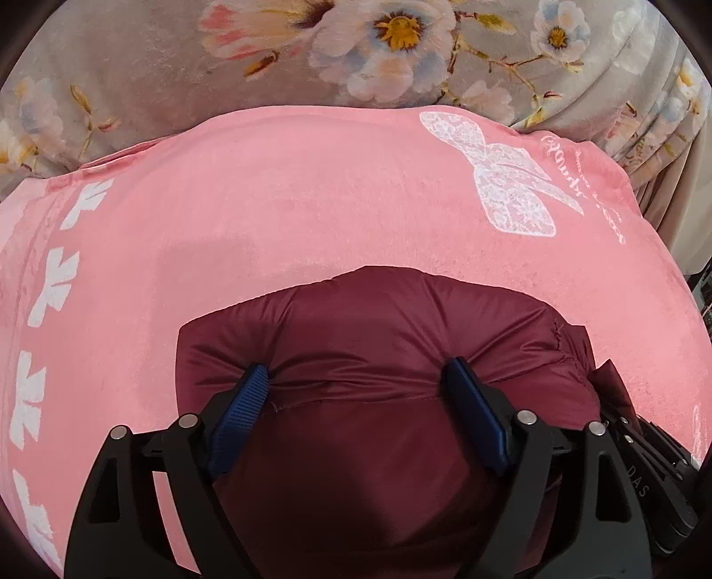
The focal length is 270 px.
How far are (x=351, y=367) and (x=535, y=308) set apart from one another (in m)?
0.100

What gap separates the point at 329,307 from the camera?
120 millimetres

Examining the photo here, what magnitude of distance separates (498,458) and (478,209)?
250 mm

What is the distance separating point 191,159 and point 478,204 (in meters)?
0.336

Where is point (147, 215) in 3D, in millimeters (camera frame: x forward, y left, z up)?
(228, 226, 81)

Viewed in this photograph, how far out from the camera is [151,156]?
11.14 inches

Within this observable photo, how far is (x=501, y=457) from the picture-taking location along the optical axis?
0.201 feet

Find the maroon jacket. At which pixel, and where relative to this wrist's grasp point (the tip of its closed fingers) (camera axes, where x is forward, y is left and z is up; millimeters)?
(378, 339), offset (-18, -10, 14)

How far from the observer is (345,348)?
0.364 ft

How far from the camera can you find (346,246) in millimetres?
219

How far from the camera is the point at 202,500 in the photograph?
0.041m

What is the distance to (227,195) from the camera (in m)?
0.239

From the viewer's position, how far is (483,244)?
22.9 cm

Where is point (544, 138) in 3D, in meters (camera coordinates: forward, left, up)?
(0.389, -0.378, 0.301)

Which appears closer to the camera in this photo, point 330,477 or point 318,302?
point 330,477

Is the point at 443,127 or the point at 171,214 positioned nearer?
the point at 171,214

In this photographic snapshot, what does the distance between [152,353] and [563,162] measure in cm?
67.1

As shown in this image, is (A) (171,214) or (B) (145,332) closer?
(B) (145,332)
